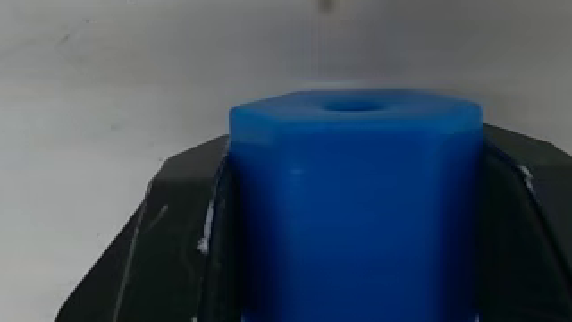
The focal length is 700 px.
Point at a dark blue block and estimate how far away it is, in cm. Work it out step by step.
Position in the image: (356, 181)
Opposite edges: (243, 234), (472, 234)
Apparent span = 472 - 243 = 229 px
Real span ≈ 2.7 cm
Distance = focal length * real span / apparent span = 700 * 2.7 / 229 = 8.3 cm
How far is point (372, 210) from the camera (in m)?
0.08
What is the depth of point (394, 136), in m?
0.08
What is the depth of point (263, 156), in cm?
8.0
